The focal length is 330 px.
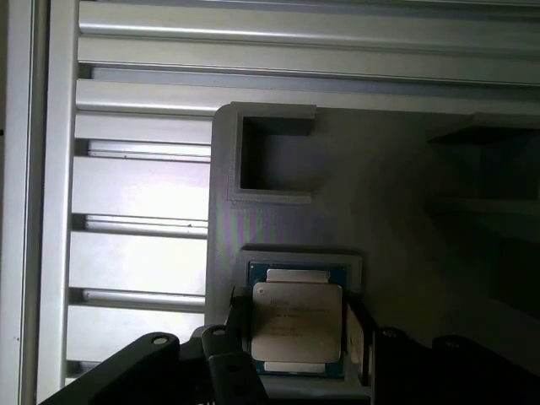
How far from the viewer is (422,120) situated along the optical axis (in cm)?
16.5

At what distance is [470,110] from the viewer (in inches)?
6.67

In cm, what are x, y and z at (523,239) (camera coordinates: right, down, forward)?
(12.0, 1.6, 15.7)

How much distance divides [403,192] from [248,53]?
0.347 feet

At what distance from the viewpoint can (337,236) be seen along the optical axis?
0.166m

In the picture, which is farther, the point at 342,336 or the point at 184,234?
the point at 184,234

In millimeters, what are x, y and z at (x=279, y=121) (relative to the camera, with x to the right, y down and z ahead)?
(4, -35, 139)

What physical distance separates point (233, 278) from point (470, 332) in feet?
0.405

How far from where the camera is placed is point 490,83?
17.0 cm

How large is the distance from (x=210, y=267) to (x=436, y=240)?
0.114 m

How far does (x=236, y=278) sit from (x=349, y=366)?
0.068 meters

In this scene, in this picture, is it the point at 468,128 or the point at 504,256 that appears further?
the point at 504,256

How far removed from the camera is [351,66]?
170 mm

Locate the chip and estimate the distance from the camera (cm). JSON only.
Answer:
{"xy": [297, 324], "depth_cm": 15.5}

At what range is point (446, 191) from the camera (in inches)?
6.50

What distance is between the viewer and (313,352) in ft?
0.512

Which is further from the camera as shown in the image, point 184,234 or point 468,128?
point 184,234

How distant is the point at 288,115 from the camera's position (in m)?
0.131
